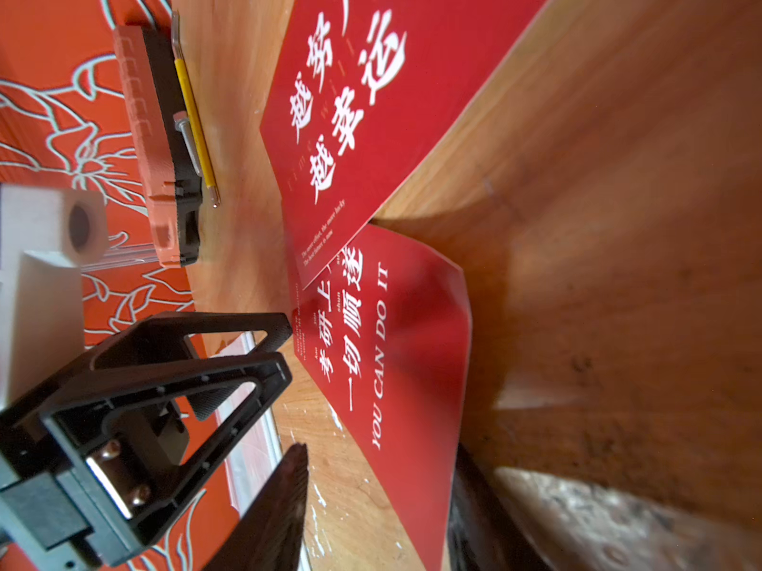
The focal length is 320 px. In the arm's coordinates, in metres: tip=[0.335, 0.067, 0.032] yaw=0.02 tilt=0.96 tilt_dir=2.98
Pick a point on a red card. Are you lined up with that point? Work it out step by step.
Red card: pixel (381, 72)
Going straight down, the gripper lands at: (405, 445)
Error right in the picture ~ -0.024 m
Error up in the picture ~ 0.101 m
Picture right, in the arm's axes = (cos(yaw), sin(yaw)) = (cos(0.02), sin(0.02)) = (1.000, 0.020)
Picture up, in the arm's axes = (-sin(yaw), cos(yaw)) = (-0.020, 1.000)
Move = error right * picture right + error up * picture up = -0.024 * (1.000, 0.020) + 0.101 * (-0.020, 1.000) = (-0.026, 0.101) m
New position = tip + move = (0.335, 0.067) + (-0.026, 0.101) = (0.309, 0.168) m
Length of the move = sqrt((-0.026)**2 + 0.101**2) = 0.104 m
Lined up (within 0.02 m)? 0.104 >= 0.02, so no
